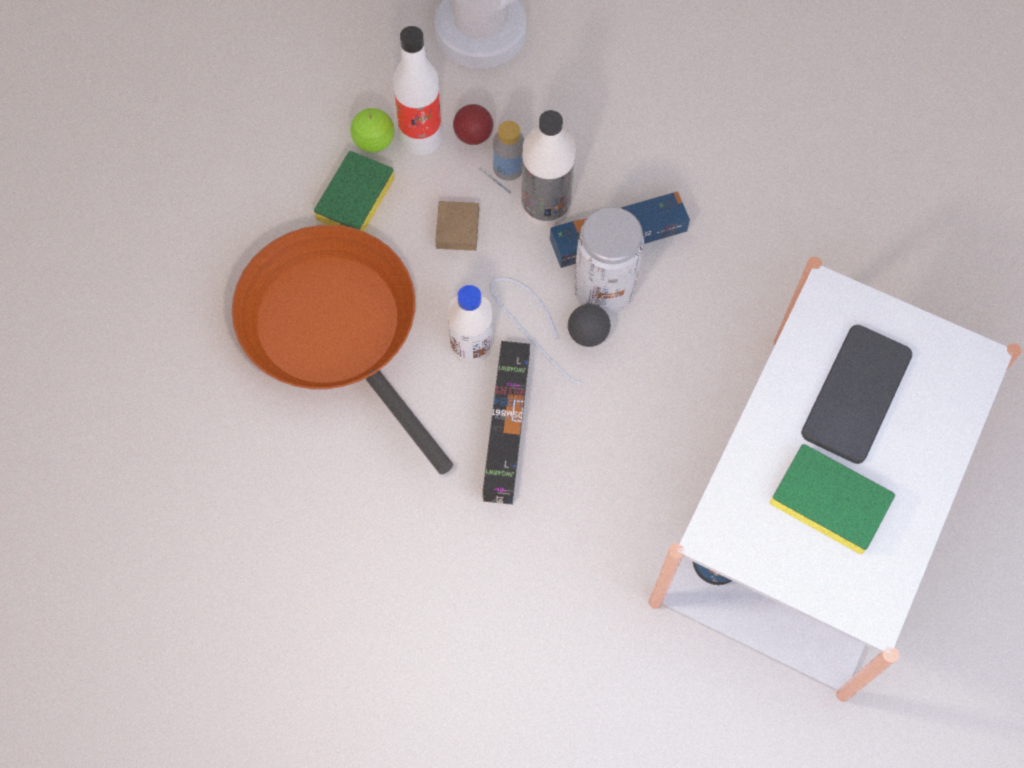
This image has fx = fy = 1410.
I'd like the distance from the camera to the jar located at (608, 259). No need to be exact. Reply in plain English. About 1.7 metres.
Can you tell how far the pan located at (330, 316) is from the camera? No need to be exact. Reply in plain English. I'd say 1.9 metres.
Not the pixel distance, the real one: how far is the pan located at (330, 316) from the jar located at (608, 259)? No need to be exact. Reply in plain English. About 0.4 metres, straight-line.
What distance separates point (472, 337) from the camera? No need to be exact. Reply in plain English. 1.8 metres from the camera.
Tell me how far into the scene the ball located at (589, 325) sits, measured from the camera. No need to be exact. Reply in plain English. The depth is 1.8 metres.
Check whether the distance from the camera to point (165, 686) exceeds 4 metres. Nope.
What is the range offset of point (272, 219) behind point (759, 733)? No need to be exact. Reply in plain English. About 0.3 metres further away.
